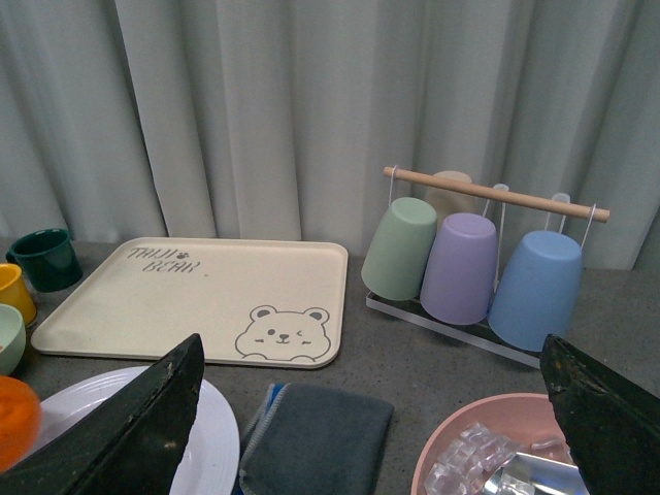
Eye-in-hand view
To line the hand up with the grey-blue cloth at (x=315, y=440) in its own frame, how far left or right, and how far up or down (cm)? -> Left by 2.3cm, down by 26.3cm.
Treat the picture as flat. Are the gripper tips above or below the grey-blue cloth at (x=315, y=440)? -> Above.
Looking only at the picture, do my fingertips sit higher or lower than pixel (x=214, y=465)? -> Higher.
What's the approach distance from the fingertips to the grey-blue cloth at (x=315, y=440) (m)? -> Around 0.159m.
